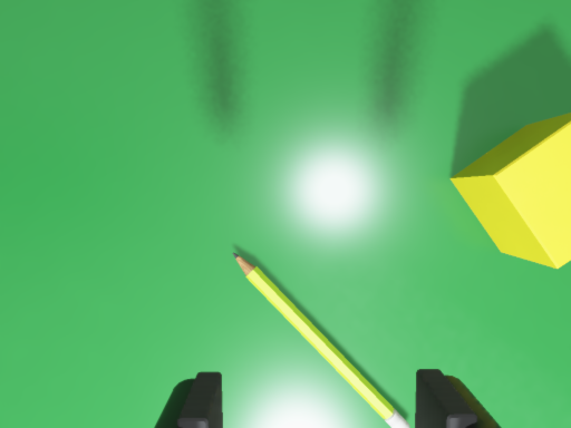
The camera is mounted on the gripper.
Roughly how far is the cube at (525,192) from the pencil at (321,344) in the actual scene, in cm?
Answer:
11.6 cm
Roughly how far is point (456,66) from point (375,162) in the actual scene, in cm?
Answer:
6.2 cm
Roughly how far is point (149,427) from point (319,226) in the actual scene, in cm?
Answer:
14.0 cm
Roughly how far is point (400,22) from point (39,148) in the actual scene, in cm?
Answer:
19.4 cm
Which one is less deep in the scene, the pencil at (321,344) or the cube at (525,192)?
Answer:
the cube
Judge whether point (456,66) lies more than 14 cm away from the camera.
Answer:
yes
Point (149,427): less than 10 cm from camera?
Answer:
no
